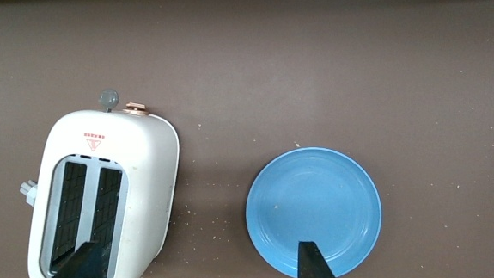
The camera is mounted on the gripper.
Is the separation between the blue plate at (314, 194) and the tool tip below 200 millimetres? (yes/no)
No.
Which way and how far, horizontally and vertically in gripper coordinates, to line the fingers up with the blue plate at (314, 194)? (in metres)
Right: 0.150 metres, then down: 0.076 metres.
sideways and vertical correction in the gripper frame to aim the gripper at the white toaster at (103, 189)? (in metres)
Left: 0.125 metres, then down: 0.033 metres.
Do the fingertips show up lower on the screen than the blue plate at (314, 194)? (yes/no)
Yes.
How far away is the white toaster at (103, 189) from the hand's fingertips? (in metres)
About 0.249 metres.
